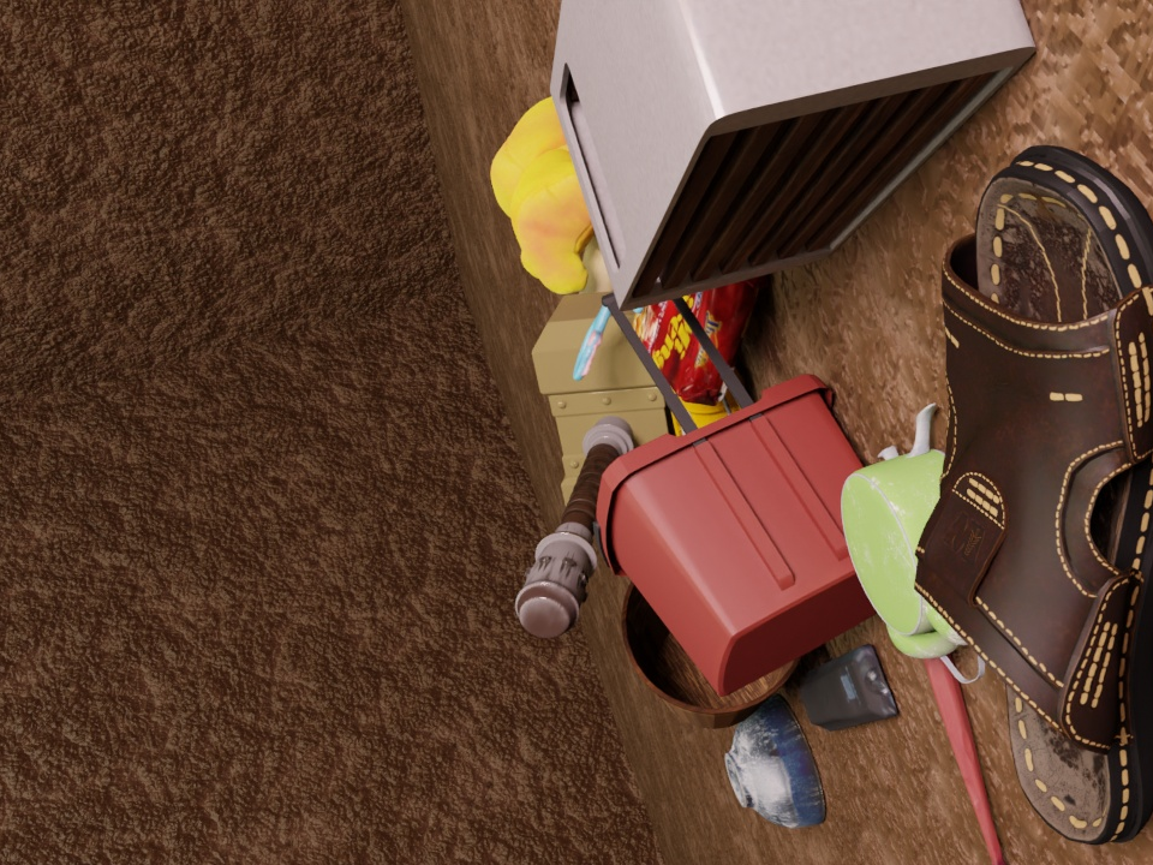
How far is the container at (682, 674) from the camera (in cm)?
85.4
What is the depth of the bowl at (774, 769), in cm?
94.3
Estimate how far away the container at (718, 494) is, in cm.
62.1
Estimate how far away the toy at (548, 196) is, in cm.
94.3
